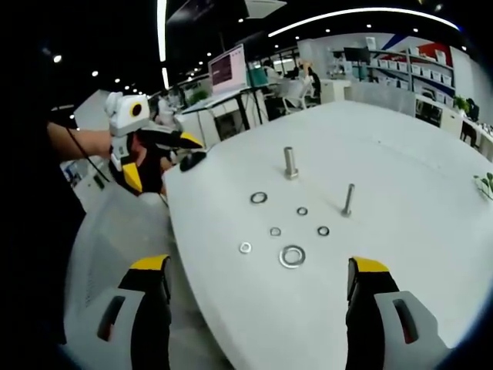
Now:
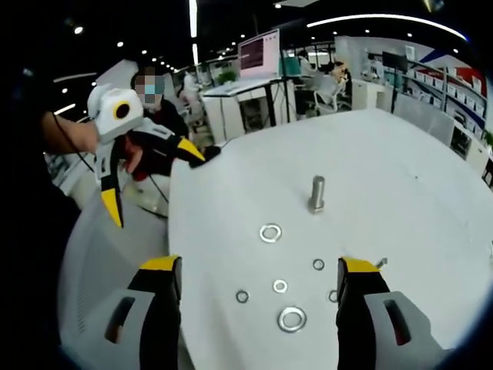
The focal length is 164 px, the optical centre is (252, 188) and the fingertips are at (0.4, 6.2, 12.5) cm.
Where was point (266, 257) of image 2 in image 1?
[258, 215]
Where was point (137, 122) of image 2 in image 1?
[145, 122]
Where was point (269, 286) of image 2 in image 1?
[267, 234]
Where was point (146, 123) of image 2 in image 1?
[151, 124]
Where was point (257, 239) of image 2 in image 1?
[248, 204]
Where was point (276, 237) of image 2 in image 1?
[264, 199]
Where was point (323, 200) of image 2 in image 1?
[296, 168]
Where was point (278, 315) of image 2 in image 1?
[279, 255]
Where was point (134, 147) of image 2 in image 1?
[139, 147]
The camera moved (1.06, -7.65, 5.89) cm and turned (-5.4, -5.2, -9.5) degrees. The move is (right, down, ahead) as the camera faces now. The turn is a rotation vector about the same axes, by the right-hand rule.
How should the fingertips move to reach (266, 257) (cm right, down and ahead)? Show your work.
In image 1: (258, 215)
Lens distortion: too large to triangulate
Depth ≈ 22.0 cm
Right of the camera ≈ 1.9 cm
Down from the camera ≈ 9.9 cm
Offset = (right, down, depth) − fingertips = (1.9, 9.9, 22.0) − (0.4, 6.2, 12.5) = (1.5, 3.7, 9.5) cm
Between the fingers? no
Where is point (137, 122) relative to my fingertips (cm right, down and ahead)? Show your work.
In image 1: (145, 122)
Lens distortion: large, but it mostly cancels out here
Without the rotation = (145, 122) rotated by (5.4, 5.2, 9.5) degrees = (174, 91)
Disparity in x = 174 − 137 = 37 px
Pixels from centre = 174 − 252 = -78 px
Depth = (focal length × move right − pixels from centre × move ahead) ÷ disparity = (164 × 1.06 − (-78) × 5.89) ÷ 37 = (173.84 − (-459.42)) ÷ 37 = 633.26 ÷ 37 = 17.1 cm
Right of the camera ≈ -15.9 cm
Down from the camera ≈ -9.2 cm
Offset = (right, down, depth) − fingertips = (-15.9, -9.2, 17.1) − (0.4, 6.2, 12.5) = (-16.3, -15.4, 4.6) cm
Between the fingers? no
